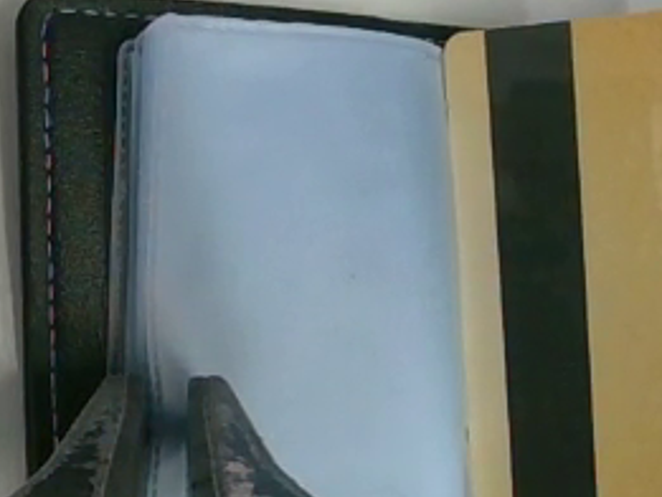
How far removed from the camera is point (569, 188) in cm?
17.0

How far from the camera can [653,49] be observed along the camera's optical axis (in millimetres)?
167

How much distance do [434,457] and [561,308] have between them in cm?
3.0

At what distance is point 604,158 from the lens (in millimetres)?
169

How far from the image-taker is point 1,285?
143 mm

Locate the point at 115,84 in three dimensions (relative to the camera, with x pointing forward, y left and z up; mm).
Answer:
(148, 30, 22)

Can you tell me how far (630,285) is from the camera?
0.556 feet

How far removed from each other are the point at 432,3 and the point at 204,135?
55 millimetres

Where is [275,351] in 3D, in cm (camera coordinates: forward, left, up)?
(15.6, 0.9, -1.5)

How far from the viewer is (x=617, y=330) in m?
0.170

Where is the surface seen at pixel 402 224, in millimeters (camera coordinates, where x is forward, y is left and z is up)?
(169, -10, 4)

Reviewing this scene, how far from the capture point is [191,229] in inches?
5.91

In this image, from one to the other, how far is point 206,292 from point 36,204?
0.086 feet

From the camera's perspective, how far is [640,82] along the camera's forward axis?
167 millimetres

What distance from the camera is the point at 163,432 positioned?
14.7 centimetres

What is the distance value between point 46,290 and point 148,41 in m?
0.037
